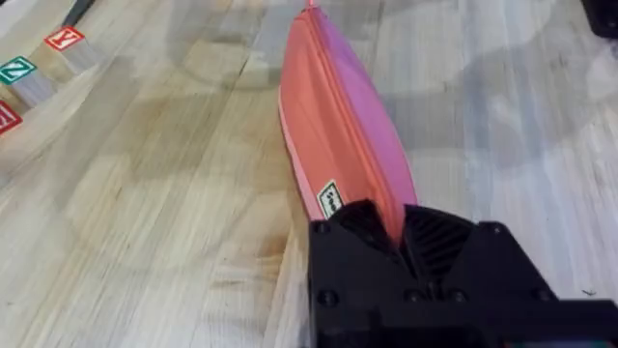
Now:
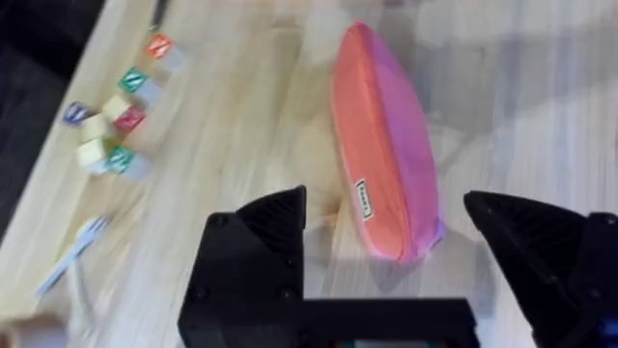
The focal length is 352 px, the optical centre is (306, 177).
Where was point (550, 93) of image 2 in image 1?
[520, 126]
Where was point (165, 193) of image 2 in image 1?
[25, 222]
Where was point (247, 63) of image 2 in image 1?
[178, 73]
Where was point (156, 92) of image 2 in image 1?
[48, 93]
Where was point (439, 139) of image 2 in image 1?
[408, 167]
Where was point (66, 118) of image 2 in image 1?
out of view
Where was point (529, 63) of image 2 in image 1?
[493, 97]
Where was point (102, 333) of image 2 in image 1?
out of view
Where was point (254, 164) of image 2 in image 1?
[169, 187]
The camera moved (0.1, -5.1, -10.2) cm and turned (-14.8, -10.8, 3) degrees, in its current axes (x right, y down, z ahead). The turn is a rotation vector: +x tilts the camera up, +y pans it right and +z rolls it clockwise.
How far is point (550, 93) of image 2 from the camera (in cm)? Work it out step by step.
In image 1: (520, 126)
Lens distortion: small
With the camera's turn undone = (520, 126) rotated by (14.8, 10.8, -3) degrees = (644, -6)
Disparity in y = -6 - 93 = -99 px
Pixels from centre = -6 - 177 = -183 px
Depth = (focal length × move down - pixels from centre × move ahead) / disparity = (352 × (-5.1) - (-183) × (-10.2)) / (-99) = (-1795.2 - 1866.6) / (-99) = -3661.8 / (-99) = 37.0 cm
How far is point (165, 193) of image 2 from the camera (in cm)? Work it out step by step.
In image 1: (25, 222)
Lens distortion: small
With the camera's turn undone = (25, 222) rotated by (14.8, 10.8, -3) degrees = (121, 142)
Disparity in y = 142 - 193 = -51 px
Pixels from centre = 142 - 177 = -35 px
Depth = (focal length × move down - pixels from centre × move ahead) / disparity = (352 × (-5.1) - (-35) × (-10.2)) / (-51) = (-1795.2 - 357) / (-51) = -2152.2 / (-51) = 42.2 cm
